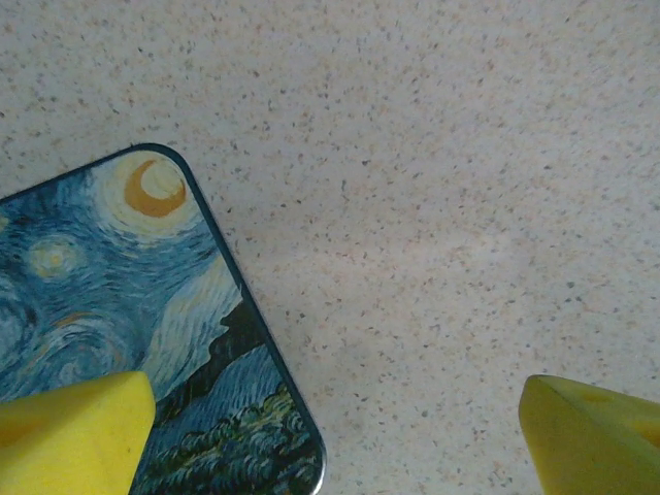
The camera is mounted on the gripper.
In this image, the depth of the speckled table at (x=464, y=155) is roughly 0.232 metres.
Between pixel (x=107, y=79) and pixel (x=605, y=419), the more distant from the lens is pixel (x=107, y=79).
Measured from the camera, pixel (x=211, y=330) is 0.127 metres away.
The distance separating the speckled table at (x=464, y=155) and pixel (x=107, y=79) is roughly 0.204 metres.
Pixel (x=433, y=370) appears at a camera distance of 0.206 metres.
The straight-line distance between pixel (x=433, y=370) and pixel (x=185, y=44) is 0.226 metres.
